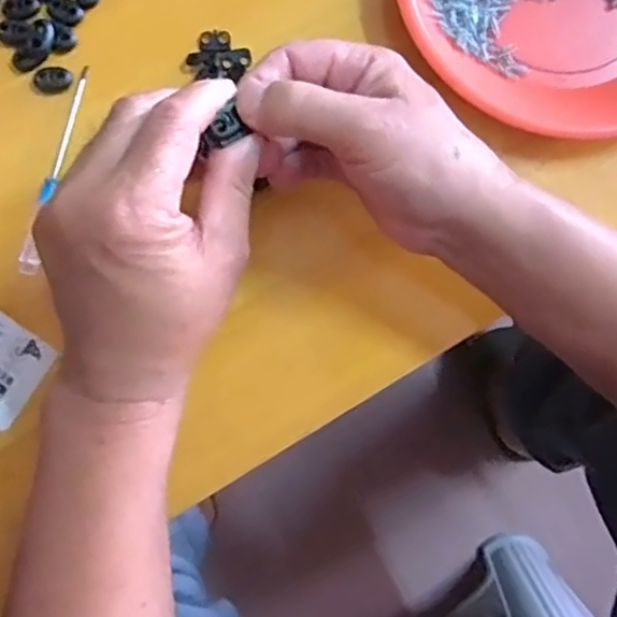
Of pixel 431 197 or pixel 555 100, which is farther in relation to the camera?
pixel 555 100

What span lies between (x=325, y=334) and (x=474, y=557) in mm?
583

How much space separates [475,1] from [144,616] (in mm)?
344

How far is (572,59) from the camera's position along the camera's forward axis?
38.2cm

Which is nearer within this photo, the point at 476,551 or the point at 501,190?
the point at 501,190

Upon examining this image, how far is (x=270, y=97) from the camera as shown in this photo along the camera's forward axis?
28.3 centimetres

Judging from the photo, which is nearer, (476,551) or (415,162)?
(415,162)

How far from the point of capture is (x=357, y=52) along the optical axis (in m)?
0.300

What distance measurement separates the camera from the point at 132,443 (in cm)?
29.4

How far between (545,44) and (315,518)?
2.073 feet

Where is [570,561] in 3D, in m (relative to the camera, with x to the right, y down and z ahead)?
(0.293, 0.272, 0.857)

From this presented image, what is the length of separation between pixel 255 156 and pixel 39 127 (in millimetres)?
168

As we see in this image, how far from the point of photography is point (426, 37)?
360 mm

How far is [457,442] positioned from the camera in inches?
34.39

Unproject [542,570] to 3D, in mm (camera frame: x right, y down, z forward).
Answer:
(251, 270, 823)

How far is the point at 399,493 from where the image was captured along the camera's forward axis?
880mm

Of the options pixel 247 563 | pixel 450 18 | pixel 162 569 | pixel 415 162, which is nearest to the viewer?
pixel 415 162

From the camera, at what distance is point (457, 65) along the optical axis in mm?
368

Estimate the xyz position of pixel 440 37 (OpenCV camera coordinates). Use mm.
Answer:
(73, -151, 365)

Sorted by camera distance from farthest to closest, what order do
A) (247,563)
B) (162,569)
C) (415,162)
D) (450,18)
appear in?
(247,563) > (450,18) > (162,569) > (415,162)

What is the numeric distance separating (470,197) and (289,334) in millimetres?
144

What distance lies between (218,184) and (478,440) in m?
0.658

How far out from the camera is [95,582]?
299 mm
